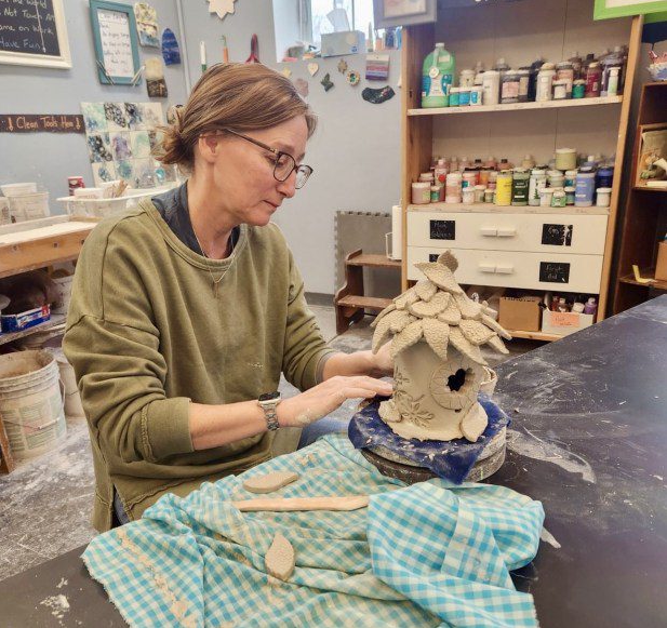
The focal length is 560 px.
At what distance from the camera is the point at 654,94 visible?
2.60 m

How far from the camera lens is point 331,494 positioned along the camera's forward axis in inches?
35.3

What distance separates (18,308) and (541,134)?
2788 millimetres

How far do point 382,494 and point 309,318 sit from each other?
2.38ft

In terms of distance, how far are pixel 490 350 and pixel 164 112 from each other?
2.69 m

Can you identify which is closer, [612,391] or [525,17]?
[612,391]

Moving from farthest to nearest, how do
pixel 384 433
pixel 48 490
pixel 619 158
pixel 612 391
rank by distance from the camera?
pixel 619 158, pixel 48 490, pixel 612 391, pixel 384 433

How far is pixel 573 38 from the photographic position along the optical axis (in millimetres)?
2869

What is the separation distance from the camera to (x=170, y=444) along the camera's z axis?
1.02 meters

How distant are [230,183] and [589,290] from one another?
7.26 feet

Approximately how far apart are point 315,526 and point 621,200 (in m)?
2.79

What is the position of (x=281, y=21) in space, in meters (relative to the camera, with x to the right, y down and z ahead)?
(-0.34, -1.94, 3.68)

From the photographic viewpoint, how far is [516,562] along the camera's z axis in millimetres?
736

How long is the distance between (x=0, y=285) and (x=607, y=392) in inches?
97.2

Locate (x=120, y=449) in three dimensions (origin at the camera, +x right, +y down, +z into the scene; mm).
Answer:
(-396, 251, 1034)

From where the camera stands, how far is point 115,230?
110 centimetres

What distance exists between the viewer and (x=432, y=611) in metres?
0.64

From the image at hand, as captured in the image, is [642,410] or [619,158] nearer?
[642,410]

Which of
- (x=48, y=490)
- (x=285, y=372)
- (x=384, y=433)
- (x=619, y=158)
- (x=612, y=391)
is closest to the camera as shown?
(x=384, y=433)

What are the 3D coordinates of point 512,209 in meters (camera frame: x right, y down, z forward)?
(0.92, -0.54, 2.85)

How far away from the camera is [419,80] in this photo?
3.04 m

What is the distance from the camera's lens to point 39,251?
7.34 ft

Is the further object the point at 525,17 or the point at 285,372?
the point at 525,17
